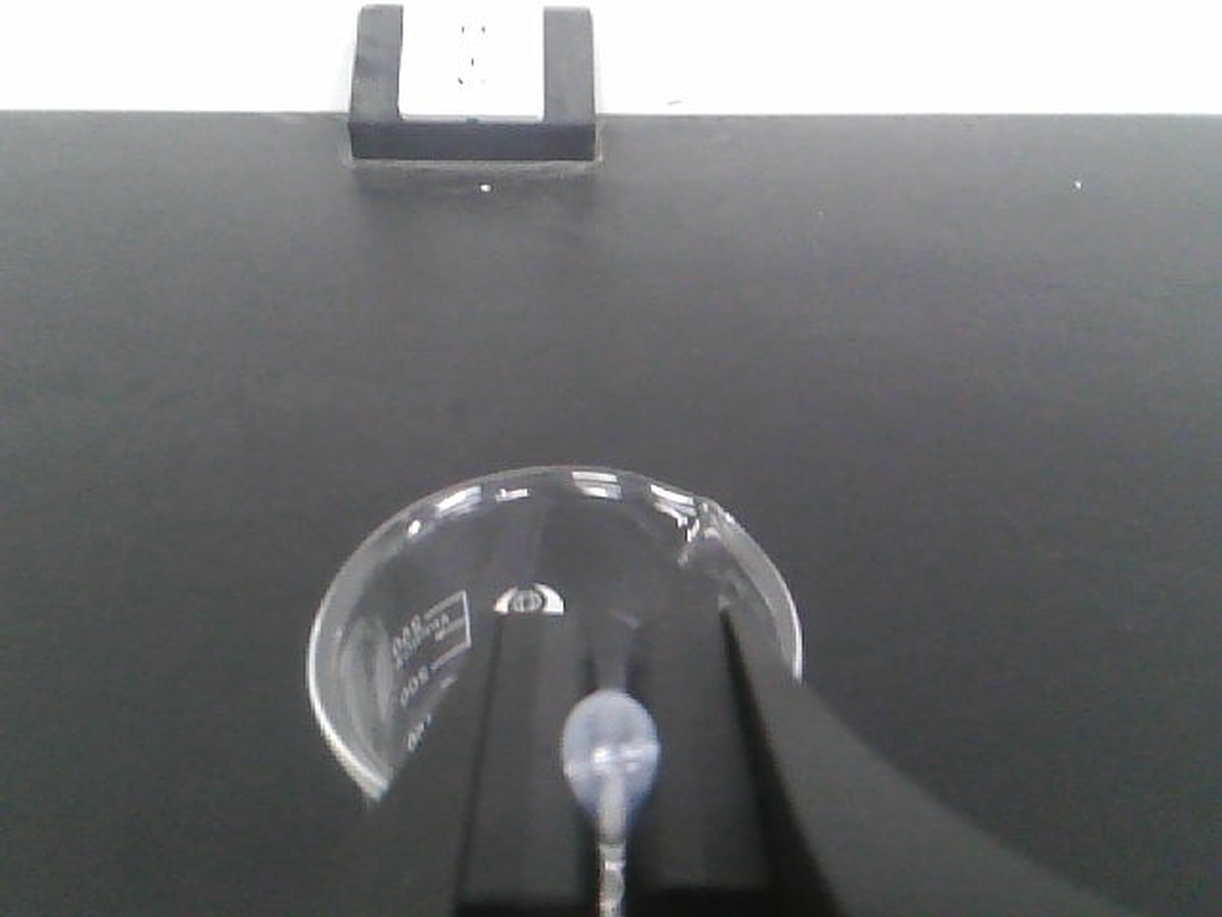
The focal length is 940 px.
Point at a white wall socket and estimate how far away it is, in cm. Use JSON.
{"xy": [472, 56], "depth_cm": 56.9}
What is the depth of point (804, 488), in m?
0.33
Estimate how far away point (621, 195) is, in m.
0.53
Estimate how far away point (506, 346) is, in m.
0.40
